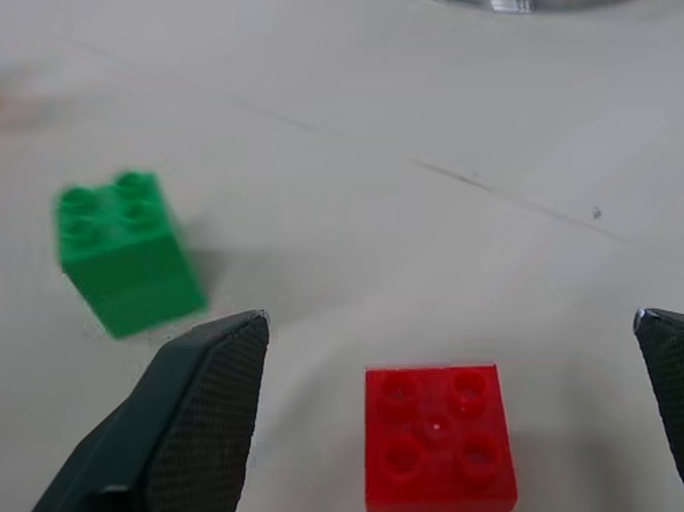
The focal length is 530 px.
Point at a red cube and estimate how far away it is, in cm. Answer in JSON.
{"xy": [437, 452], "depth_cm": 11.1}
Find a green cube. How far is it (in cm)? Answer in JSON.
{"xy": [126, 253], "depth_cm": 15.3}
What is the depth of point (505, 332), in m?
0.168
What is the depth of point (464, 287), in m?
0.184
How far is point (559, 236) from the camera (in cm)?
20.1
